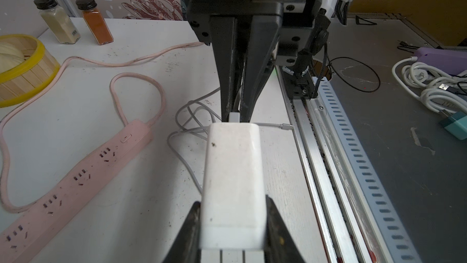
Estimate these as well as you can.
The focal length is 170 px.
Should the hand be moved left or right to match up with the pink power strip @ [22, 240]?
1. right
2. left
2
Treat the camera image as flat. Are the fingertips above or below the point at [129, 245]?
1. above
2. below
1
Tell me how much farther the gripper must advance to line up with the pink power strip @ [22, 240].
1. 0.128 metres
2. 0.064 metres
2
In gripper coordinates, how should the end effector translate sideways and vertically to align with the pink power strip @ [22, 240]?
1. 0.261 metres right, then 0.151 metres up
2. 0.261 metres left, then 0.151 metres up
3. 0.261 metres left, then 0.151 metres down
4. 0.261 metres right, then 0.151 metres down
3
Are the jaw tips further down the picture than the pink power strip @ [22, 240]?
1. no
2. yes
1
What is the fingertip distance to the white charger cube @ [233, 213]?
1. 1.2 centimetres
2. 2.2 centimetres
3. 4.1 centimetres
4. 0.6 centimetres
2
